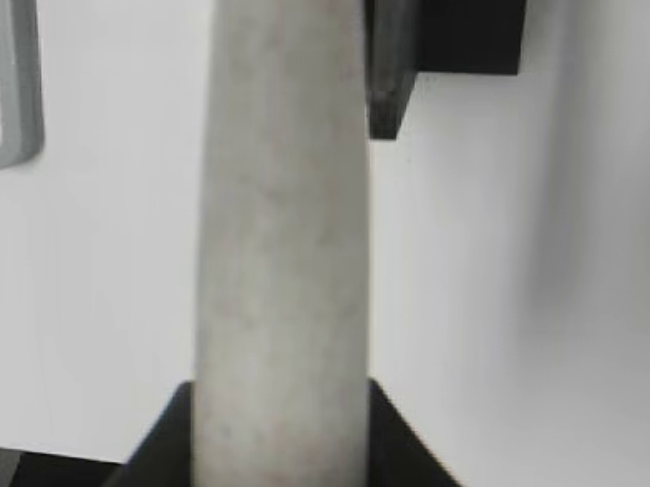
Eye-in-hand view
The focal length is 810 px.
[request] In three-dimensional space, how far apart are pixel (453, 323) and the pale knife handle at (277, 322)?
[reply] 21.0 centimeters
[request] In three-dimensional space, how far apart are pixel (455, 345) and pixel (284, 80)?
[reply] 21.7 centimeters
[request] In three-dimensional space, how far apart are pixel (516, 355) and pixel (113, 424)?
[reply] 16.0 centimeters
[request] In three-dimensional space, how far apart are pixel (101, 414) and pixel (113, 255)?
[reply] 7.0 centimeters
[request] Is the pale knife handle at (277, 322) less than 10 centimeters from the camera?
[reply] Yes
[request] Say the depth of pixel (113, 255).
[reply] 29.9 centimeters
